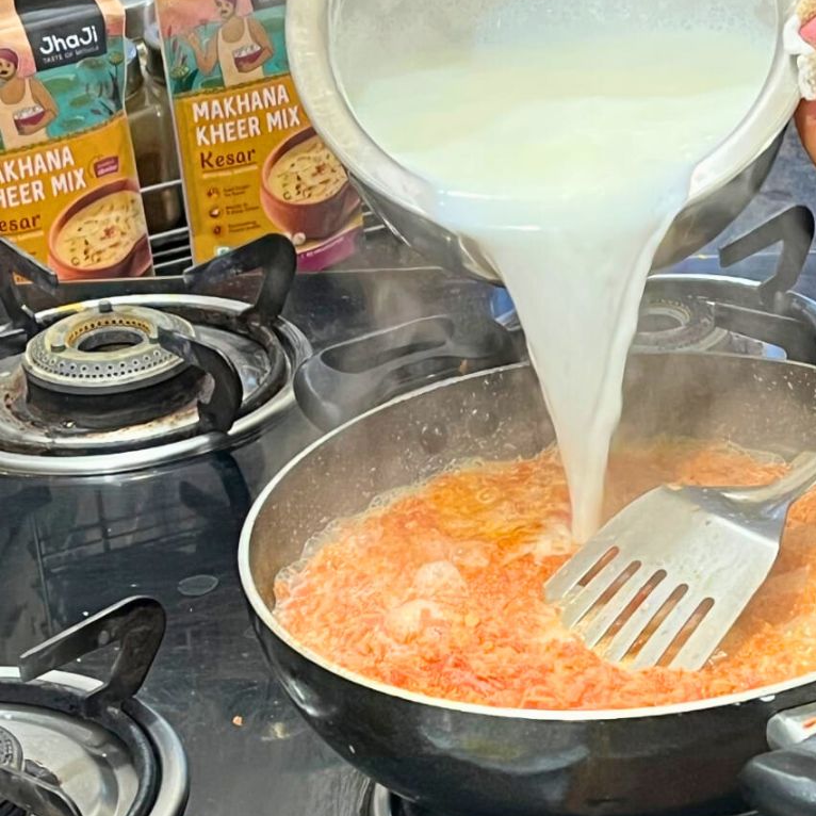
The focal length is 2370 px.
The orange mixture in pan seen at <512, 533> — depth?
920 mm
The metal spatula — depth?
859 mm
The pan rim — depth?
700 mm
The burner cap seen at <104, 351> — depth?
1074 mm
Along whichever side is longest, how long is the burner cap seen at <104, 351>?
77 mm
